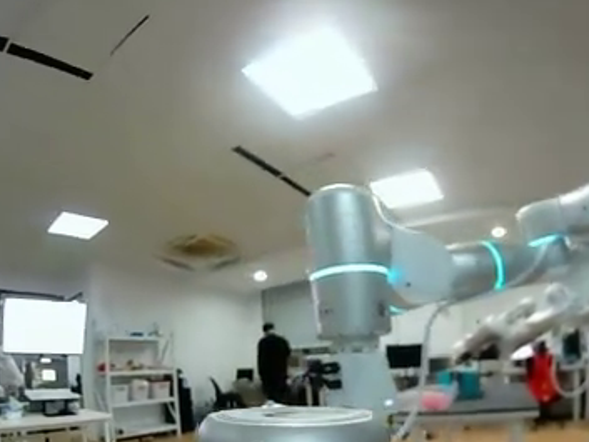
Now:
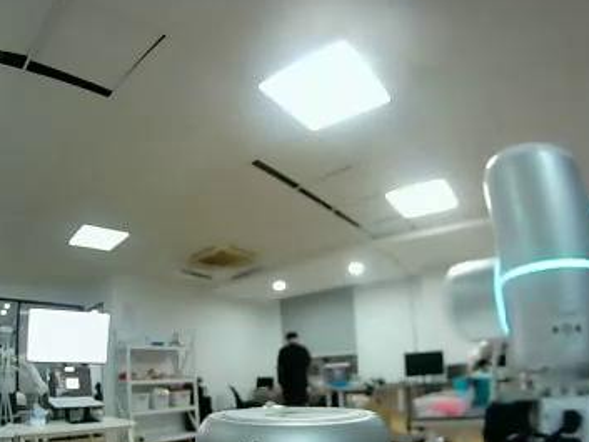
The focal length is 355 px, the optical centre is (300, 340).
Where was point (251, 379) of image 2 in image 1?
[231, 370]
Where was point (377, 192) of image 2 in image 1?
[361, 182]
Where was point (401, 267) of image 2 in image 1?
hidden
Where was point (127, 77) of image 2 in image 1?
[109, 60]
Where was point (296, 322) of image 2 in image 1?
[276, 313]
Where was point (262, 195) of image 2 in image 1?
[244, 184]
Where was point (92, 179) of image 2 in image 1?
[71, 166]
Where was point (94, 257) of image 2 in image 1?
[73, 246]
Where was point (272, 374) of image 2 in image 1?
[252, 366]
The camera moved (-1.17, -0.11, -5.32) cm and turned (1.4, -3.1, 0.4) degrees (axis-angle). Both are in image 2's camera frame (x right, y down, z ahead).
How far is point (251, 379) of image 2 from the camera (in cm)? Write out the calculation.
Match in image 1: (231, 370)
Lens distortion: small
With the camera's turn undone = (231, 370) rotated by (-1.4, 3.1, -0.4) degrees = (251, 379)
Parallax in x = 251 − 251 = 0 px, too small to triangulate
Estimated depth ≈ 629.5 cm
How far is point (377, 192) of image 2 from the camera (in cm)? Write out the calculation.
Match in image 1: (361, 182)
Lens distortion: too large to triangulate
Estimated depth ≈ 311.8 cm
